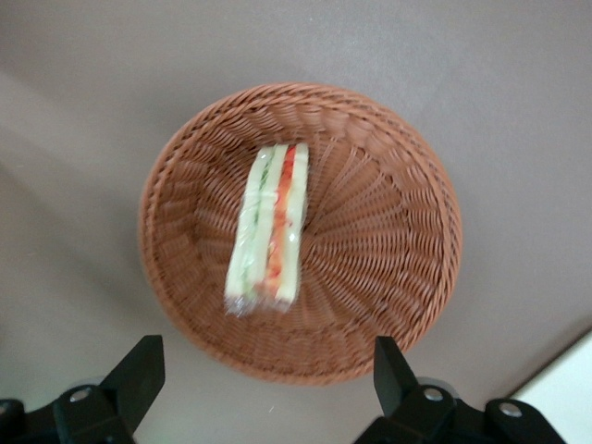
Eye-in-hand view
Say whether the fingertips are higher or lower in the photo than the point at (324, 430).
higher
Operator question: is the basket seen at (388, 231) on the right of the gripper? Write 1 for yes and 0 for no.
1
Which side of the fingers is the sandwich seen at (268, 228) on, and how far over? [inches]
left by 0.4 in
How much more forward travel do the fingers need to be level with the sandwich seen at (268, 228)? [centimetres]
12.0 cm
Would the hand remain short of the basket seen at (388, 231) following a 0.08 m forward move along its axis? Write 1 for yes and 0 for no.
1
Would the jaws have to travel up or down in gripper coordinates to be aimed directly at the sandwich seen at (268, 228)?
up
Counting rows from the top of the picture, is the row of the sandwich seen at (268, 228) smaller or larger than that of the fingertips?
smaller
